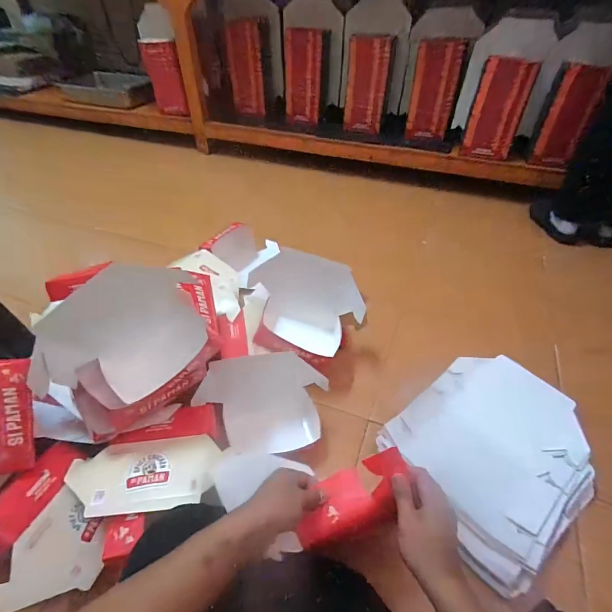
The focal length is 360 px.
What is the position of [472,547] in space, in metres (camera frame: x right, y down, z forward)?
(0.281, 0.408, 0.613)

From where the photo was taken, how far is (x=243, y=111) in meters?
2.005

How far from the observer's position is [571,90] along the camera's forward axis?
1264mm

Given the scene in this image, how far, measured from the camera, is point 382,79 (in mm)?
1677

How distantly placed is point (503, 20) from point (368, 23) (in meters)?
0.569

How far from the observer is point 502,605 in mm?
566

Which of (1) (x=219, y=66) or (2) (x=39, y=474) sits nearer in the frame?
(2) (x=39, y=474)

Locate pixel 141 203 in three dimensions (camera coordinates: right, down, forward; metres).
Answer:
(-0.823, -0.513, 1.818)

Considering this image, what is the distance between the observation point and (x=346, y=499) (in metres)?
0.483

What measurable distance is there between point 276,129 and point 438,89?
34.07 inches

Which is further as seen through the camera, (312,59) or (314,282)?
(312,59)

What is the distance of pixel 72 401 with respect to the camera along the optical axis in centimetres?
63.9

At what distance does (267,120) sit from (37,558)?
207.3 centimetres

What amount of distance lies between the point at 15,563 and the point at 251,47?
6.960 feet

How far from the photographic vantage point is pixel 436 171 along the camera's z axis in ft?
5.698

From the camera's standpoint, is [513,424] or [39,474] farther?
[513,424]

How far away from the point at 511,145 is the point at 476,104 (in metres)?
0.227

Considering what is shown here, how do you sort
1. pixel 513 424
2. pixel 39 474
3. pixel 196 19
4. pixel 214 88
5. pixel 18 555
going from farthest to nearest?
pixel 214 88 → pixel 196 19 → pixel 513 424 → pixel 39 474 → pixel 18 555

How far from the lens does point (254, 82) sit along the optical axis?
1.929 metres

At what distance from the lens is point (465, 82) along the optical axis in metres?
1.524

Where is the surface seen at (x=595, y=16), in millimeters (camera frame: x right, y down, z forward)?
(935, -935, 1171)

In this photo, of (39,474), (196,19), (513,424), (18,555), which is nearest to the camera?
(18,555)

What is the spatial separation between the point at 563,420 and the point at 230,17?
208.1 centimetres
